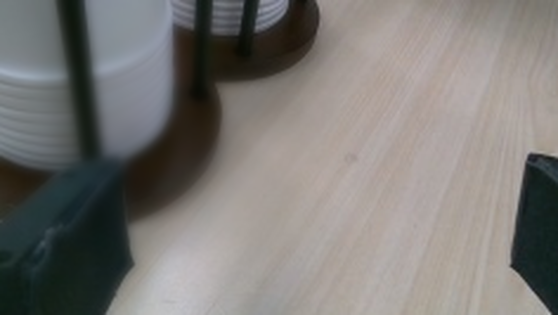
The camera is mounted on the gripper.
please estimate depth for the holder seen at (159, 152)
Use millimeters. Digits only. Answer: 193
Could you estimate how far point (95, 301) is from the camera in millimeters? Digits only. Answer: 84
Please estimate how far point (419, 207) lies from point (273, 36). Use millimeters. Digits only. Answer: 109
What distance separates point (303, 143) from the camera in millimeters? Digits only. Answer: 226
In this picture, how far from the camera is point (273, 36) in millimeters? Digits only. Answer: 254
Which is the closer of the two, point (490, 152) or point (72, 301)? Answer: point (72, 301)
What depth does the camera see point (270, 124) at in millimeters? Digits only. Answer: 230
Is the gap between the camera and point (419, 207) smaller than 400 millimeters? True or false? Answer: true
